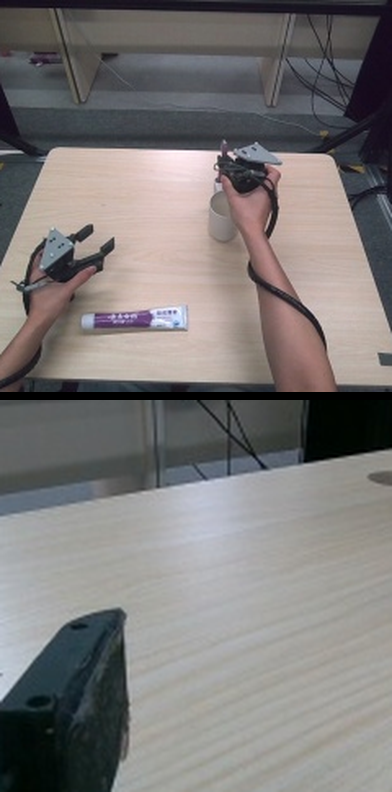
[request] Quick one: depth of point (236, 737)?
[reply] 191 mm.
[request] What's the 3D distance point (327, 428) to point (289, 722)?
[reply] 1327 mm.
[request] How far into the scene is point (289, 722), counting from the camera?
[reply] 197 mm.
